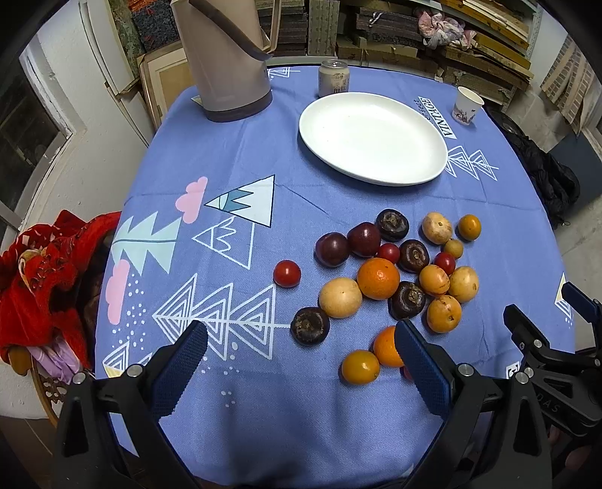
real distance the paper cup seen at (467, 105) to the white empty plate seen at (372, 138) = 11.6 inches
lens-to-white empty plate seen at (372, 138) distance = 13.9 inches
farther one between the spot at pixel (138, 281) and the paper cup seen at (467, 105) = The paper cup seen at (467, 105)
